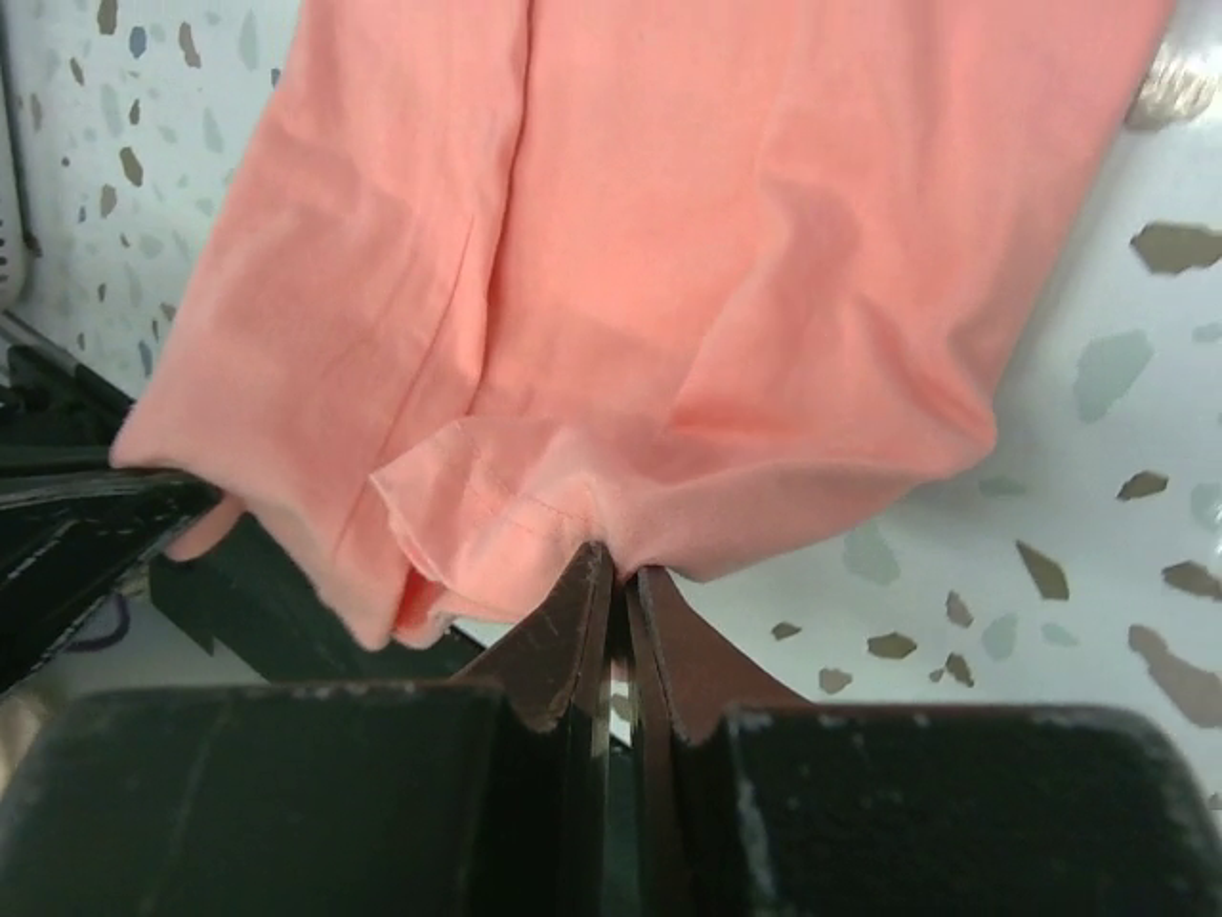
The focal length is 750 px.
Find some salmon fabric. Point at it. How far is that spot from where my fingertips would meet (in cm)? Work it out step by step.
Where the fingertips would meet: pixel (619, 560), depth ≈ 14.9 cm
Salmon fabric: pixel (669, 281), depth ≈ 22.3 cm
Ahead = object depth - fingertip depth = 22.3 - 14.9 = 7.4 cm
Right of the fingertips ≈ 1.4 cm
Down from the fingertips ≈ -7.4 cm
Total distance = √(ahead² + right² + down²) = √(7.4² + 1.4² + (-7.4)²) = 10.6 cm
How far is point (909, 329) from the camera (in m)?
0.183
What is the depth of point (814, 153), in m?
0.189
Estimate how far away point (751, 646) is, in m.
0.242
